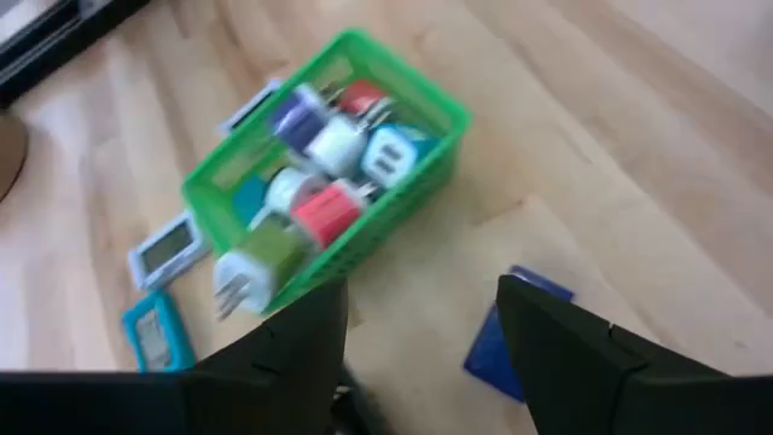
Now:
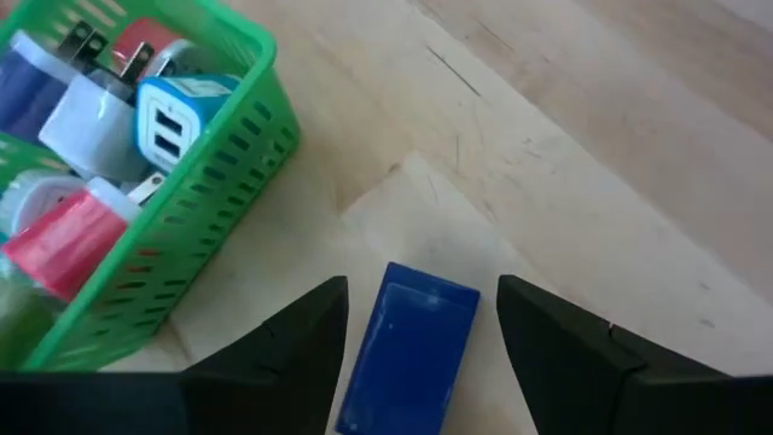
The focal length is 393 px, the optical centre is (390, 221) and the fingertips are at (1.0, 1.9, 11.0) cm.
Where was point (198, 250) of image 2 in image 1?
[376, 236]
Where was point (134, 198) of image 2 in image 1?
[360, 194]
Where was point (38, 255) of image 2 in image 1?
[312, 219]
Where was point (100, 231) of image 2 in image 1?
[345, 212]
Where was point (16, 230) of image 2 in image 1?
[293, 202]
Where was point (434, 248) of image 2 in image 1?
[542, 261]
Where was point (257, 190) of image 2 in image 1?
[419, 203]
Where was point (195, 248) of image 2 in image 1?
[376, 234]
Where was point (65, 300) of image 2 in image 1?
[320, 249]
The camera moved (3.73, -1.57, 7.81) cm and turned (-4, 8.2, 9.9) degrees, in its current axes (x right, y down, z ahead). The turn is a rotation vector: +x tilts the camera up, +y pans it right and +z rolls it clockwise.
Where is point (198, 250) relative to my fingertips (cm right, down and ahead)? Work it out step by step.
Match in image 1: (376, 236)
Lens distortion: small
Corrected for the turn = (376, 236) rotated by (4, -8.2, -9.9) degrees = (320, 216)
Parallax in x = 320 - 198 = 122 px
Pixels from centre = 320 - 390 = -70 px
Depth = (focal length * move right - pixels from centre * move ahead) / parallax = (393 * 3.73 - (-70) * 7.81) / 122 = (1465.89 - (-546.7)) / 122 = 2012.59 / 122 = 16.5 cm
Right of the camera = (x - centre x) * depth / focal length = (198 - 390) * 16.5 / 393 = -8.1 cm
Down from the camera = (y - centre y) * depth / focal length = (250 - 221) * 16.5 / 393 = 1.2 cm
From the fingertips = (right, down, depth) - fingertips = (-8.1, 1.2, 16.5) - (1.0, 1.9, 11.0) = (-9.1, -0.7, 5.5) cm
Is that point where the fingertips would close? no
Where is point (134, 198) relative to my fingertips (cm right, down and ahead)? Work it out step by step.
Match in image 1: (360, 194)
Lens distortion: small
Corrected for the turn = (360, 194) rotated by (4, -8.2, -9.9) degrees = (295, 176)
Parallax in x = 295 - 134 = 161 px
Pixels from centre = 295 - 390 = -95 px
Depth = (focal length * move right - pixels from centre * move ahead) / parallax = (393 * 3.73 - (-95) * 7.81) / 161 = (1465.89 - (-741.95)) / 161 = 2207.84 / 161 = 13.7 cm
Right of the camera = (x - centre x) * depth / focal length = (134 - 390) * 13.7 / 393 = -8.9 cm
Down from the camera = (y - centre y) * depth / focal length = (198 - 221) * 13.7 / 393 = -0.8 cm
From the fingertips = (right, down, depth) - fingertips = (-8.9, -0.8, 13.7) - (1.0, 1.9, 11.0) = (-9.9, -2.7, 2.7) cm
Is that point where the fingertips would close? no
